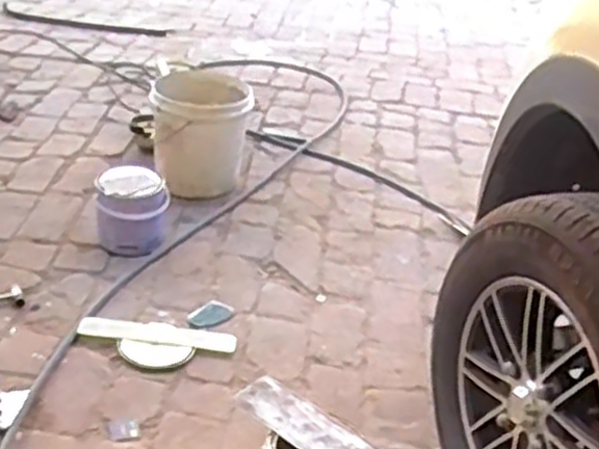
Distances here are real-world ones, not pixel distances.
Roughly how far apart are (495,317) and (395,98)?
1.697 meters

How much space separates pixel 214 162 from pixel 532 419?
1.173 meters

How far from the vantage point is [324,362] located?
1.562m

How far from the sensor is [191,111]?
6.473ft

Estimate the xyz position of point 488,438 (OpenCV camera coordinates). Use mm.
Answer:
(278, 318, 1197)

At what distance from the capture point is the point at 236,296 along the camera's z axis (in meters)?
1.722

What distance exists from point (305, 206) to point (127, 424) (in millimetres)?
918

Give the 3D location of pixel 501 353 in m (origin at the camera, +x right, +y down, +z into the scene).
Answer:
(0.285, 0.185, 1.161)

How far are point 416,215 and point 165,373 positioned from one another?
34.36 inches

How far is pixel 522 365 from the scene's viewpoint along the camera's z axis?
1114 mm

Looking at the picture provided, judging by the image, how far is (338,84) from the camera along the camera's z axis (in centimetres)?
286.7

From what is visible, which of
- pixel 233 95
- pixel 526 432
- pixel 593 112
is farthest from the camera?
pixel 233 95

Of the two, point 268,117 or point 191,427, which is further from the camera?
point 268,117

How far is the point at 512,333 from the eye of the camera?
1.123 meters

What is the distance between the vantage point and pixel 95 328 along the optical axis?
1.553 metres

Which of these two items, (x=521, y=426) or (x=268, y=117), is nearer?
(x=521, y=426)

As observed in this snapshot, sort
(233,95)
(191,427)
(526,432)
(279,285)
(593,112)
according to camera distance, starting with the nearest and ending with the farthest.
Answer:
(593,112) → (526,432) → (191,427) → (279,285) → (233,95)

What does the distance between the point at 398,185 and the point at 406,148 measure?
0.286 metres

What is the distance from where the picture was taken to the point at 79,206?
6.461ft

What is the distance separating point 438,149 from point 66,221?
1.157 metres

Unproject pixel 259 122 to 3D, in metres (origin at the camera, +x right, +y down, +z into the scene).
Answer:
(-0.129, -0.315, 2.530)

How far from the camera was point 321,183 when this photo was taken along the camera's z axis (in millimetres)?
2213
